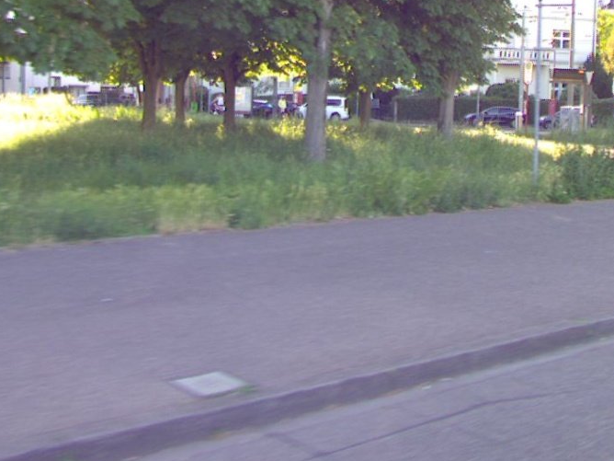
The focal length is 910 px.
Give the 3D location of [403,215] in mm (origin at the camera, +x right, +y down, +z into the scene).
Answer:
(1177, -188, 11206)

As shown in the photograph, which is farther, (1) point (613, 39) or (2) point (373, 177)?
(1) point (613, 39)

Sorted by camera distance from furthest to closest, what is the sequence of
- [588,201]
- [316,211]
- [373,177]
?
[588,201], [373,177], [316,211]

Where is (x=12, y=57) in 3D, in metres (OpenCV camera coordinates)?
(-4.63, -2.61, 14.04)

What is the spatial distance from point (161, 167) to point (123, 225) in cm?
619

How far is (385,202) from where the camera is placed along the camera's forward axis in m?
11.5

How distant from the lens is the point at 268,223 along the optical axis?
10.2 m

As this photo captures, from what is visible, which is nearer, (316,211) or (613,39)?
(316,211)

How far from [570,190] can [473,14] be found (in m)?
9.67

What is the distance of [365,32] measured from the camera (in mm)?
18723

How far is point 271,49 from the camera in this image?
104 ft

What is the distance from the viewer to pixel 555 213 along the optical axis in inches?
473

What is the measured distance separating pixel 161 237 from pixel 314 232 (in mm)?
1671

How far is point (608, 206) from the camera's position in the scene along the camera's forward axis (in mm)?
12965

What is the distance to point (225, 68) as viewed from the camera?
32.8m

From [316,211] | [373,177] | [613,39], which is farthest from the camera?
[613,39]

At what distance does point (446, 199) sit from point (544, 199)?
2167mm

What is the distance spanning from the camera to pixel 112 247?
28.0 feet

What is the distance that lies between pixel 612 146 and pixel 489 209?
4.35 metres

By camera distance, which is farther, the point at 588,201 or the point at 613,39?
the point at 613,39

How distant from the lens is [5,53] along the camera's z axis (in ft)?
46.4

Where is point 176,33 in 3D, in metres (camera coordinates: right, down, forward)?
(-3.36, -4.88, 23.05)

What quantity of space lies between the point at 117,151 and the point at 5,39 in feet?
15.7
